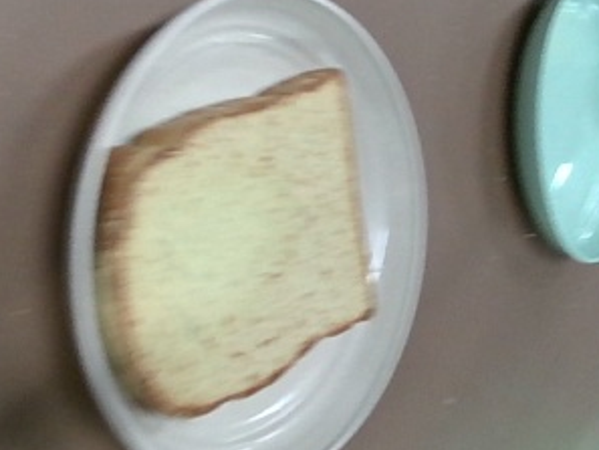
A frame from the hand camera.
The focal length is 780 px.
Give me the depth of the spot at pixel column 513, row 134.
Answer:
532 millimeters
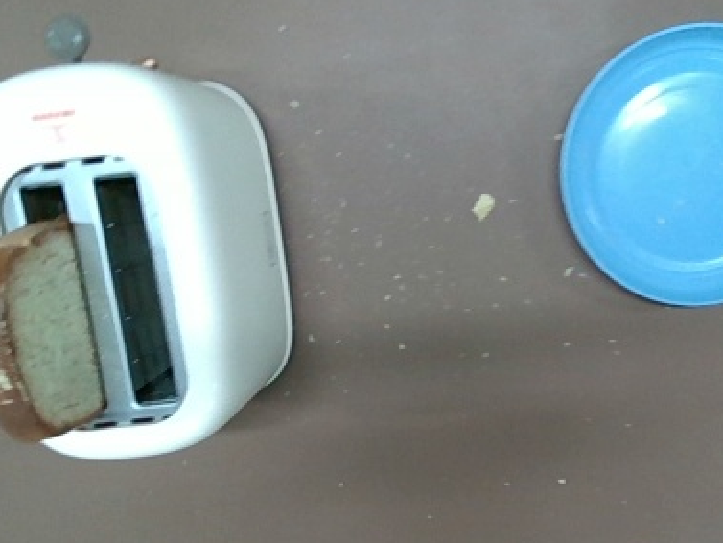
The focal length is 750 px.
Give me the depth of the spot at pixel column 39, row 307.
Answer:
390 millimeters
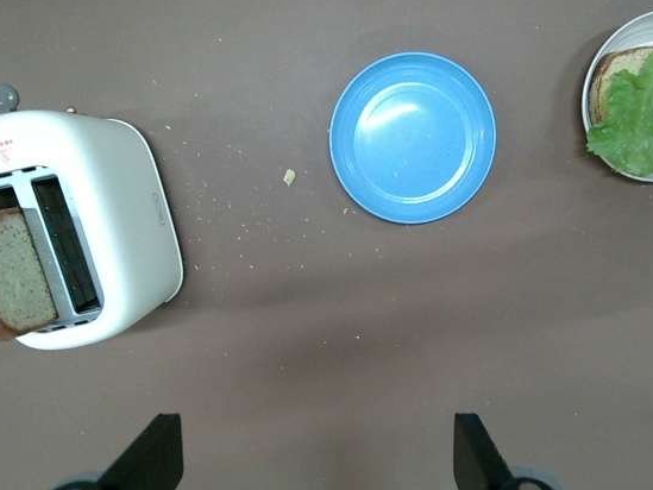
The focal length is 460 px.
Give me the depth of the spot at pixel column 251, row 472.
Answer:
645 millimeters
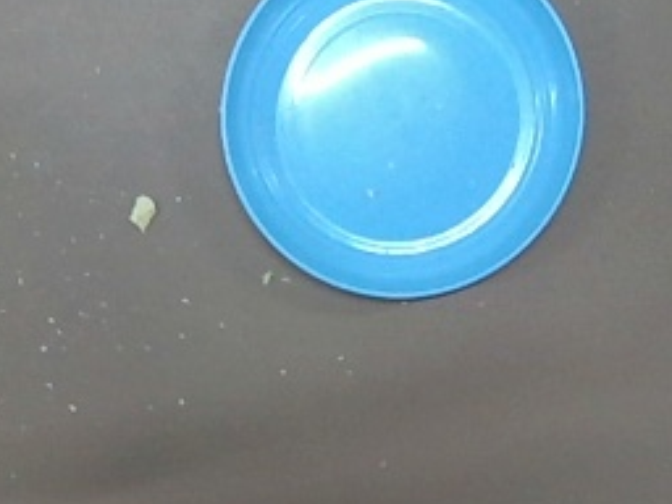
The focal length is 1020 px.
Give me the depth of the spot at pixel column 371, row 263.
Answer:
582 millimeters
